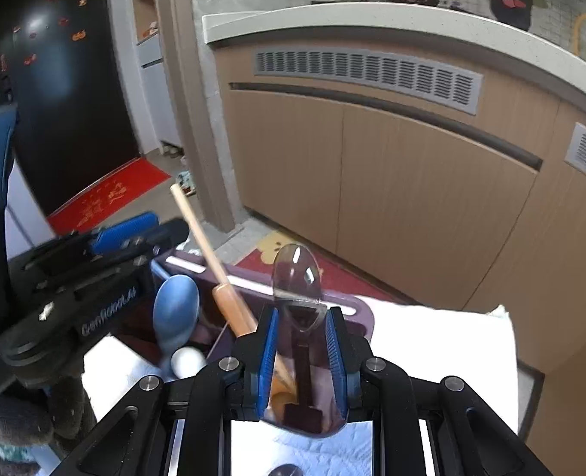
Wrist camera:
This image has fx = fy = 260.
<question>For pixel <275, 218> and pixel <511, 142>, whose distance to the camera is larger?</question>
<answer>Comparing pixel <275, 218> with pixel <511, 142>, the object at greater depth is pixel <275, 218>.</answer>
<question>How far is pixel <419, 276> from me, looking through this camera? Give it in cm. A rough figure will do.</question>
<answer>The estimated depth of pixel <419, 276> from the camera is 68 centimeters.</answer>
<question>Give the depth of pixel <132, 177> relative to the camera. Give it in cm. A rough figure will do.</question>
<answer>Pixel <132, 177> has a depth from the camera of 172 centimeters.</answer>
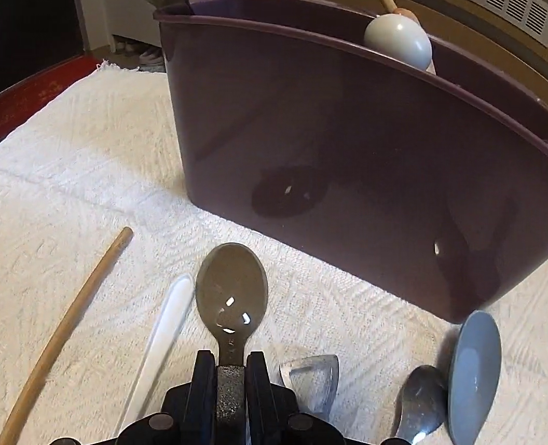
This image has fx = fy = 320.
<question>For pixel <256, 247> and pixel <45, 30>, whose distance to the camera is larger?</question>
<answer>Comparing pixel <256, 247> with pixel <45, 30>, the object at greater depth is pixel <45, 30>.</answer>
<question>How far is pixel <407, 218> from me, looking through this camera? Give it in cm. A rough figure will do.</question>
<answer>The estimated depth of pixel <407, 218> from the camera is 12 centimeters.</answer>
<question>Give the depth of pixel <236, 127> relative to the camera. Give it in cm. A rough figure will do.</question>
<answer>Pixel <236, 127> has a depth from the camera of 12 centimeters.</answer>
